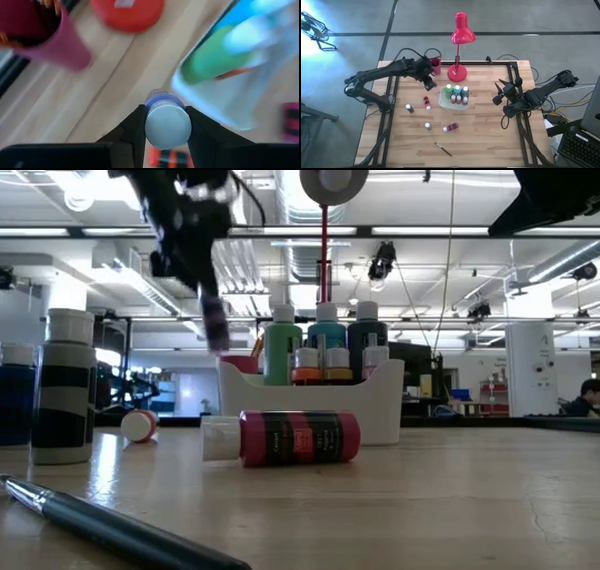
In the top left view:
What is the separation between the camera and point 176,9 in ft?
1.056

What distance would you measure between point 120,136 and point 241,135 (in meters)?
0.311

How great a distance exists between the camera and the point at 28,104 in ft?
0.884

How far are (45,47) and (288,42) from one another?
35.8 cm

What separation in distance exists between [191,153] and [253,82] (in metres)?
0.298

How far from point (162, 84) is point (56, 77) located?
198mm

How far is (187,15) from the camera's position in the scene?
322mm

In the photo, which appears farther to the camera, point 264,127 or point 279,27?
point 264,127

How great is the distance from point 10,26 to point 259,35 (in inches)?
10.20

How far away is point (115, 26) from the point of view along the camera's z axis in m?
0.286

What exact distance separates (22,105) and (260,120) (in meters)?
0.452

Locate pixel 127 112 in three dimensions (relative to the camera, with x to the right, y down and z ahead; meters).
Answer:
(-0.042, 0.054, 0.282)

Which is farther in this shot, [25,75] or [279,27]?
[25,75]

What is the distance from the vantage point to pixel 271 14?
16.0 centimetres

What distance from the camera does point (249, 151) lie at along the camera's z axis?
0.043m

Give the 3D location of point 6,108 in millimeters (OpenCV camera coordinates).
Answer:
(-250, 42, 265)

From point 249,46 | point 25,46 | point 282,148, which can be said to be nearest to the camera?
point 282,148

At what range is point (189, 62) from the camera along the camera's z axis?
0.235 m

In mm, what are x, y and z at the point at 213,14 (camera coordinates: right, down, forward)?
(140, -151, 328)

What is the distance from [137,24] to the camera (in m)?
0.286

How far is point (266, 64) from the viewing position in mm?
304

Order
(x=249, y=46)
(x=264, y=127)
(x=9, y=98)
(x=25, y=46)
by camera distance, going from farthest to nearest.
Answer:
(x=264, y=127) → (x=9, y=98) → (x=25, y=46) → (x=249, y=46)

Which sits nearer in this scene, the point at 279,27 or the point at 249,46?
the point at 249,46
